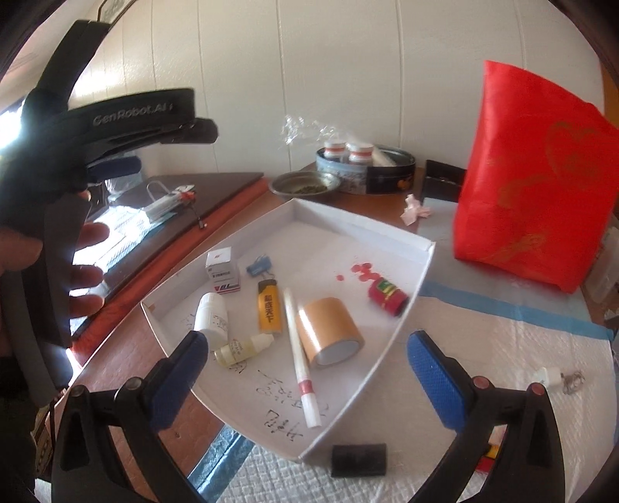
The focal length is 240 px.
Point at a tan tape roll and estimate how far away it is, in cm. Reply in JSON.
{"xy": [329, 331], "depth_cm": 19.1}
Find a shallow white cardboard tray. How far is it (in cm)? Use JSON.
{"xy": [387, 228], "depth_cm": 32.7}
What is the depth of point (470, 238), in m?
0.286
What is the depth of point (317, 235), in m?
0.386
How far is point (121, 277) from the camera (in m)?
0.440
